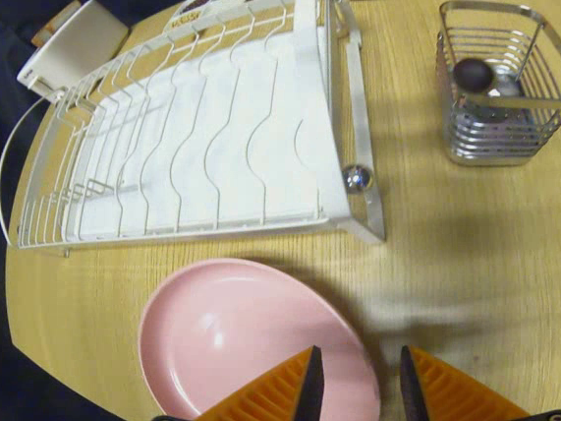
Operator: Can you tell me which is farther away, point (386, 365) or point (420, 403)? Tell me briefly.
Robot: Point (386, 365), I'd say.
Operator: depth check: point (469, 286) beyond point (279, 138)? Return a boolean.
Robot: False
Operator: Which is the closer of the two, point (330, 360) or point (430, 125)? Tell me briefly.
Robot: The nearer one is point (330, 360).
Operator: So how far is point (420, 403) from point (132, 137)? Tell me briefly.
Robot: It's about 373 millimeters.
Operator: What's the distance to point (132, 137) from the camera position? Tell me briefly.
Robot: Roughly 334 millimeters from the viewpoint.
